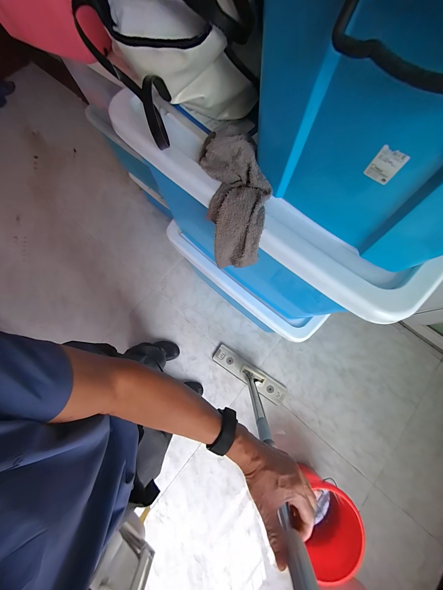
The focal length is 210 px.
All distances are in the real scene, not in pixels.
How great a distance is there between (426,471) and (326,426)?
547mm

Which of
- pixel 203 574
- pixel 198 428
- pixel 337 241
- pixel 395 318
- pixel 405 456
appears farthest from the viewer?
pixel 405 456

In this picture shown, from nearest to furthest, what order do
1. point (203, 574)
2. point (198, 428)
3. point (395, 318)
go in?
point (198, 428) → point (395, 318) → point (203, 574)

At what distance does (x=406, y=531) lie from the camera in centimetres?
102.1

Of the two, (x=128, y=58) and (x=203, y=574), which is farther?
(x=203, y=574)

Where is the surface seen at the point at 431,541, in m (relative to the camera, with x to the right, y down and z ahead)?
(1.001, 1.175, 1.012)

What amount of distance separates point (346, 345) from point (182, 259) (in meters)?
1.156

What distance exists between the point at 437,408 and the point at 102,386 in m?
1.683

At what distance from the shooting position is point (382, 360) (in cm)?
125.6

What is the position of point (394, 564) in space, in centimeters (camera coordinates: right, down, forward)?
(81.2, 126.7, 99.8)

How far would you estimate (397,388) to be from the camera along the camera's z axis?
1.203m

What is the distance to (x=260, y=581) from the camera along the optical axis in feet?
3.313

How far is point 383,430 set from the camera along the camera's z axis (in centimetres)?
114.1

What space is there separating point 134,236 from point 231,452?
1471 millimetres

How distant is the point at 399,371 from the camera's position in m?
1.233

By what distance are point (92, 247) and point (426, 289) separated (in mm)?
1765

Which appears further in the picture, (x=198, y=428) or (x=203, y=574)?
(x=203, y=574)

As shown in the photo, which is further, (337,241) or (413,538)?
(413,538)

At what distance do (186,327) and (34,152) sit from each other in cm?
182.0

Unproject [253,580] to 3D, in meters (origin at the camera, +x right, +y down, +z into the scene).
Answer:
(0.156, 1.374, 1.021)

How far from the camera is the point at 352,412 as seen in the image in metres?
1.155

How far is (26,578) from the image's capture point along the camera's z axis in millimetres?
156

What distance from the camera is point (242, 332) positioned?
4.214 feet
